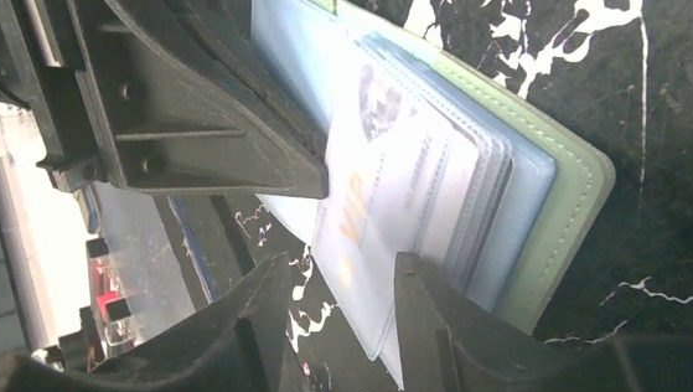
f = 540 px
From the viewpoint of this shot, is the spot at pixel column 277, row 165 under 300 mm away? yes
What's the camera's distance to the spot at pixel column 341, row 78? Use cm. Estimated at 16.9 cm.
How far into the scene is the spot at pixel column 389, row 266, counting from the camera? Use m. 0.162 m.
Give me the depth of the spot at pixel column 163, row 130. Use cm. 19.4 cm from the camera.
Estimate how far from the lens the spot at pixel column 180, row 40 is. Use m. It's roughly 0.179 m from the lens.
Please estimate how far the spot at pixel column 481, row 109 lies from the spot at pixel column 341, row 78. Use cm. Looks like 5.3 cm.
